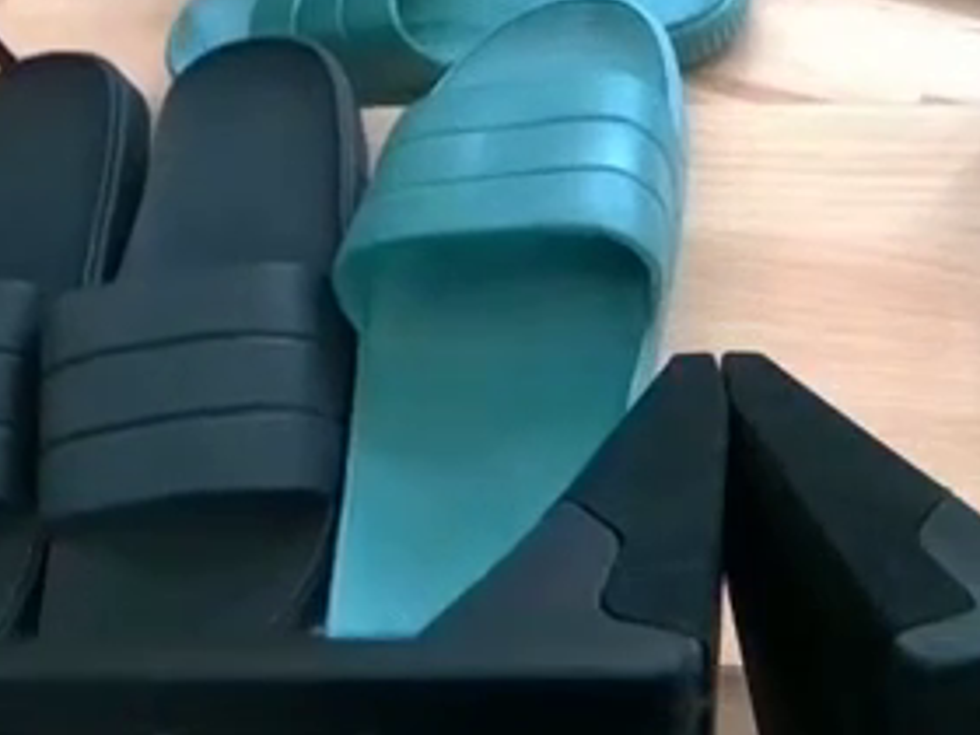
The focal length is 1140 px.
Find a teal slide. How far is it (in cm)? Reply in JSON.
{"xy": [516, 232], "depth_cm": 33.0}
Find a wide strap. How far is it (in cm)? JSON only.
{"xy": [197, 362], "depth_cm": 33.3}
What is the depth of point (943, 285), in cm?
37.2
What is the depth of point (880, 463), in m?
0.080
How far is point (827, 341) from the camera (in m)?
0.366
